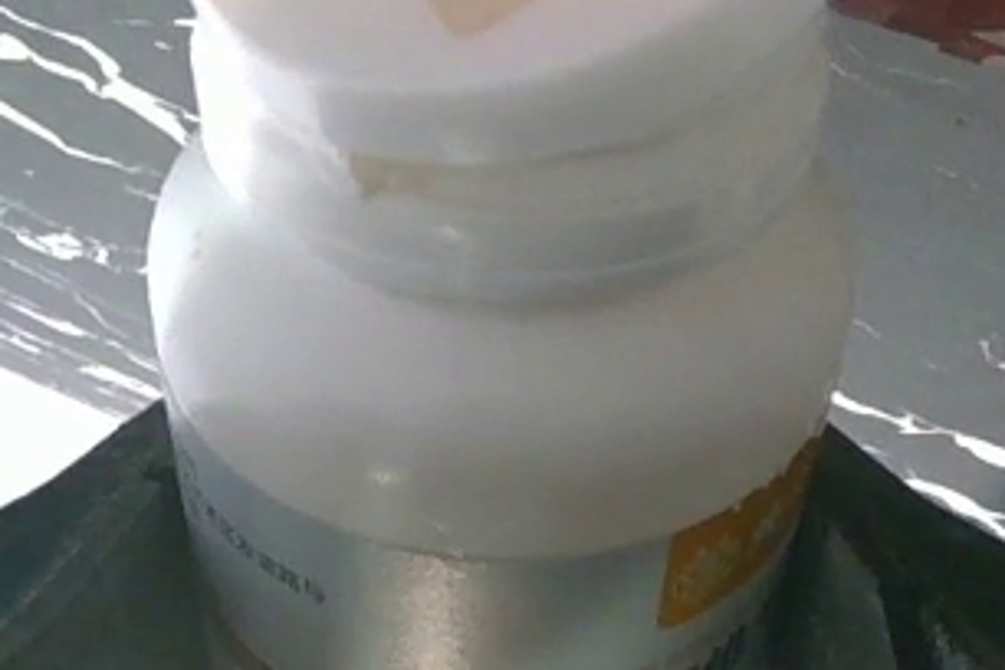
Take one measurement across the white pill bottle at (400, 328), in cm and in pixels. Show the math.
True span ≈ 4.5 cm
Edges: (157, 318), (842, 347)
Span in pixels = √((842 - 157)² + (347 - 318)²) = 686 px
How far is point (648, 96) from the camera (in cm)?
7.2
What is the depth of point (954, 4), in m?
0.10
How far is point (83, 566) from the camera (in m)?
0.09
